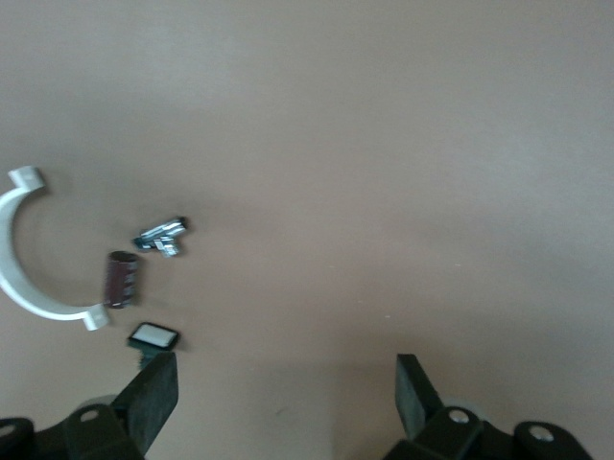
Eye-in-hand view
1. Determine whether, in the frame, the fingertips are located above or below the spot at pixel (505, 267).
below
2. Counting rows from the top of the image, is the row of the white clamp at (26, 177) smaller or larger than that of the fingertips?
smaller
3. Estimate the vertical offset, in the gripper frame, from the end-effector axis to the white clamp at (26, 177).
up: 4.0 inches
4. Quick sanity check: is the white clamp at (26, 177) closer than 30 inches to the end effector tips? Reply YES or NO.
YES
